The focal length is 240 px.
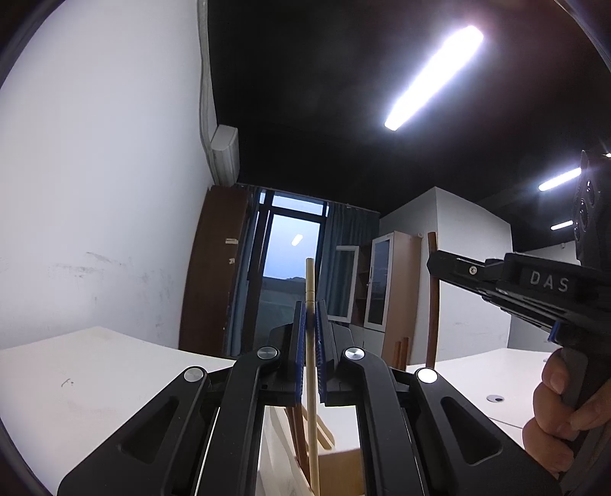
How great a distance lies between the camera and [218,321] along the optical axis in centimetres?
201.5

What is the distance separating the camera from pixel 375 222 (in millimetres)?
3693

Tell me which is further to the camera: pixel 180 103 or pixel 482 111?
pixel 482 111

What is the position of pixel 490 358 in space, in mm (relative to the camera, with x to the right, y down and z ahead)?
(1021, 604, 935)

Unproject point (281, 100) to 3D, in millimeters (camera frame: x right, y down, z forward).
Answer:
(-258, -1366, 1778)

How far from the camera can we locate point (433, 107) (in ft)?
5.034

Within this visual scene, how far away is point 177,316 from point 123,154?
1.572 meters

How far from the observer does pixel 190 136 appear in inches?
54.14

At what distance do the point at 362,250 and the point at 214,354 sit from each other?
228.6 centimetres

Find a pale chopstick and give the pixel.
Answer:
(311, 366)

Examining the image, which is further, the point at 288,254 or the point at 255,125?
the point at 288,254

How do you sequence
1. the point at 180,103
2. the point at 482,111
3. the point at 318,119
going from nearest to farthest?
the point at 180,103 < the point at 482,111 < the point at 318,119

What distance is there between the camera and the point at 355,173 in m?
2.842

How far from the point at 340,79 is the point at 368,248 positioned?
211.1 cm

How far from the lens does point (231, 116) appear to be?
1.977 metres

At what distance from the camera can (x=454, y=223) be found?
2.354 meters

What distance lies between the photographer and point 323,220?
368.9 centimetres

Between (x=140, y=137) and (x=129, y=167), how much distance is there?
0.150 meters
